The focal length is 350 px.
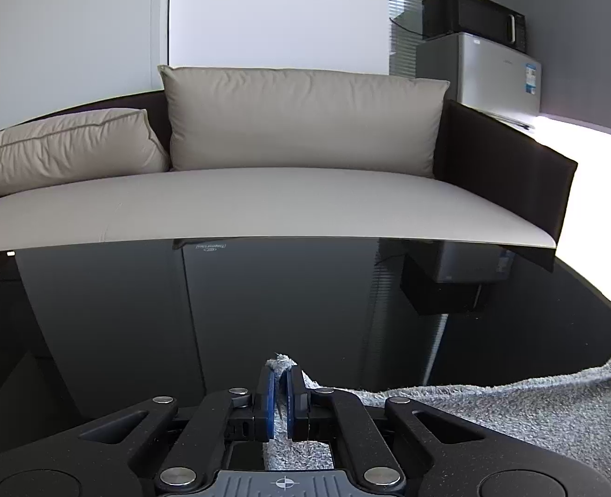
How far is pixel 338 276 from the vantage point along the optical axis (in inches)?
14.08

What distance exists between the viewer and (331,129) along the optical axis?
3.511 feet

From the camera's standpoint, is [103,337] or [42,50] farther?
[42,50]

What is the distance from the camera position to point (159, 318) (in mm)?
280

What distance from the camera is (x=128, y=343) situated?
0.246 meters

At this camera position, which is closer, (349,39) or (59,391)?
(59,391)

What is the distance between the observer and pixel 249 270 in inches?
14.38

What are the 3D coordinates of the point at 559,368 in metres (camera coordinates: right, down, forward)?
(0.221, 0.093, 0.222)

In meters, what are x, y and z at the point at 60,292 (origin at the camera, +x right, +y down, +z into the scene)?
(-0.275, 0.041, 0.314)

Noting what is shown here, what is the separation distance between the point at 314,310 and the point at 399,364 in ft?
0.304

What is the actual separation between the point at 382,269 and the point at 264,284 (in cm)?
13.1

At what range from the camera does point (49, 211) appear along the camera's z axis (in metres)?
0.689

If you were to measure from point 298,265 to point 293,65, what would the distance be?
121.3cm

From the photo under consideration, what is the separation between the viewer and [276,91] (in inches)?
40.67

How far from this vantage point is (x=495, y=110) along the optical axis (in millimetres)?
1271

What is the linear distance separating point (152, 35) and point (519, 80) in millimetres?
1607

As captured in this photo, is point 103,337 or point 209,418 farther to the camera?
point 103,337

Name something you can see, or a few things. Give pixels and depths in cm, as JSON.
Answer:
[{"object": "glossy black table", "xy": [112, 316], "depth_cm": 27.9}, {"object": "sofa", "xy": [252, 209], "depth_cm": 65.9}, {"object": "towel", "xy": [530, 414], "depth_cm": 17.5}]
